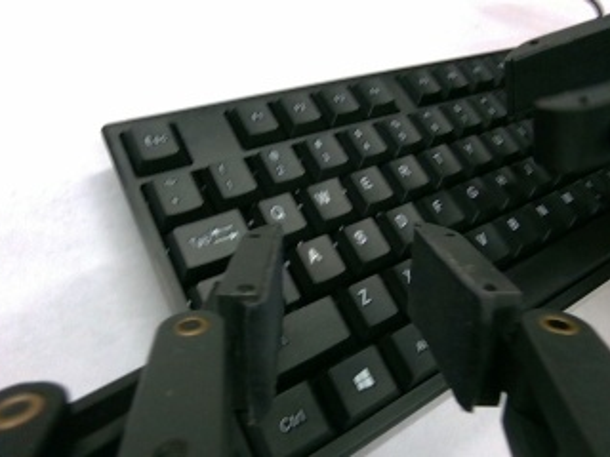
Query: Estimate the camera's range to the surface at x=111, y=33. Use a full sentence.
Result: The estimated depth of the surface at x=111, y=33 from the camera is 19.0 cm.
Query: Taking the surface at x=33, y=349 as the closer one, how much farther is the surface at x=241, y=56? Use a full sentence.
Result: Compared with the surface at x=33, y=349, the surface at x=241, y=56 is farther from the lens by 8.3 cm.
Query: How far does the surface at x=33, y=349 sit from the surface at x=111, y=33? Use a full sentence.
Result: In the real scene, the surface at x=111, y=33 and the surface at x=33, y=349 are separated by 14.3 cm, point to point.
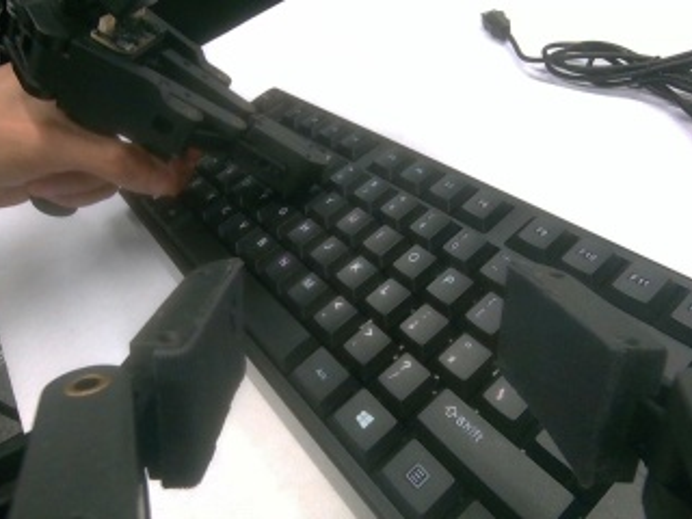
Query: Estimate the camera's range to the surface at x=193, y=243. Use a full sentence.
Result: The estimated depth of the surface at x=193, y=243 from the camera is 23.5 cm.
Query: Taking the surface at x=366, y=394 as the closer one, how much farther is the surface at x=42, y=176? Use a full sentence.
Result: Compared with the surface at x=366, y=394, the surface at x=42, y=176 is farther from the lens by 6.4 cm.
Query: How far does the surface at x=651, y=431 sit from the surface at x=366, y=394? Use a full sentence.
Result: In the real scene, the surface at x=366, y=394 and the surface at x=651, y=431 are separated by 10.1 cm, point to point.
